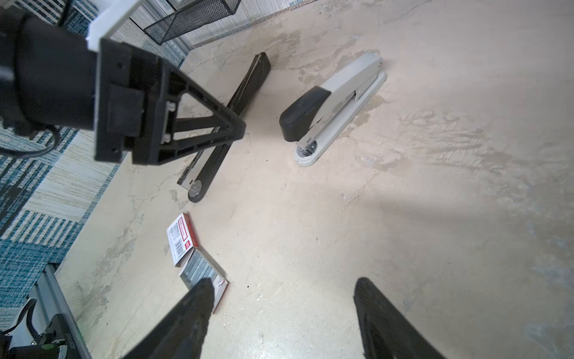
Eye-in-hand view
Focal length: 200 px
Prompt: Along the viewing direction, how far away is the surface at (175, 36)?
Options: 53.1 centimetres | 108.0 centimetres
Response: 53.1 centimetres

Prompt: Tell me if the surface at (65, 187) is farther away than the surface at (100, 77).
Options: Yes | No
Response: Yes

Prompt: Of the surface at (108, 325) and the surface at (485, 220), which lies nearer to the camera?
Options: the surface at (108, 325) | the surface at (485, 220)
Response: the surface at (485, 220)

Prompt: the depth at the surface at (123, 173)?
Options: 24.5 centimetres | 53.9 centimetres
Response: 53.9 centimetres

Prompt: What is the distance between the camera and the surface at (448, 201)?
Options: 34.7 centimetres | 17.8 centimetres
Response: 17.8 centimetres

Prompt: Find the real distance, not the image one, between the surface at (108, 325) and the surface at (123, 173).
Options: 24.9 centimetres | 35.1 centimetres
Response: 35.1 centimetres

